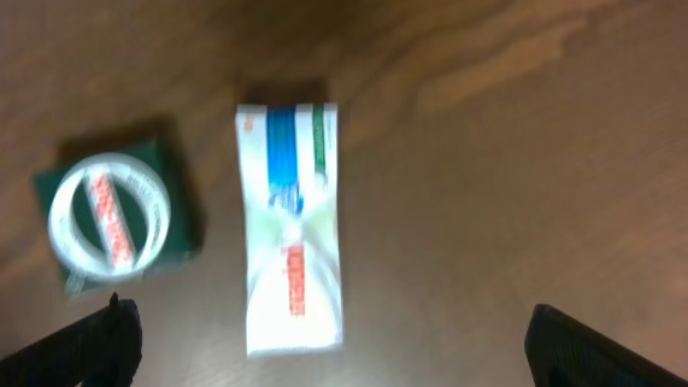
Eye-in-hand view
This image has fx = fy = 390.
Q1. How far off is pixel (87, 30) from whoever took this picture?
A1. Roughly 0.204m from the viewpoint.

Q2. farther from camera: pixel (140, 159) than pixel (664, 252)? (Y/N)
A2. N

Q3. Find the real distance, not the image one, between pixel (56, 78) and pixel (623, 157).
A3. Approximately 0.335m.

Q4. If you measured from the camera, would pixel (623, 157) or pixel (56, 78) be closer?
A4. Going with pixel (56, 78).

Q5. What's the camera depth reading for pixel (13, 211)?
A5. Somewhere near 0.203m.

